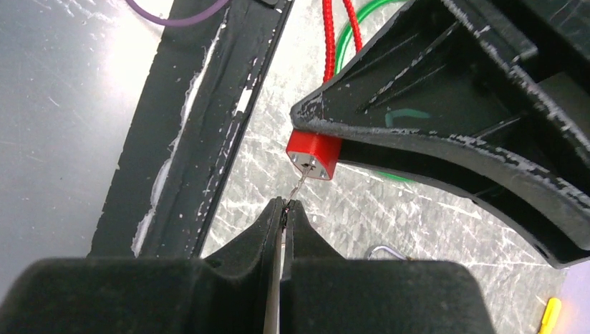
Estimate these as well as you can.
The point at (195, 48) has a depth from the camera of 36.4 cm.
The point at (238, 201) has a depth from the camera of 41.1 cm.
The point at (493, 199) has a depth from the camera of 12.5 cm.
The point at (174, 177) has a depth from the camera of 38.2 cm.
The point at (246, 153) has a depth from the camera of 40.5 cm.
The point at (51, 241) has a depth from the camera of 35.3 cm.
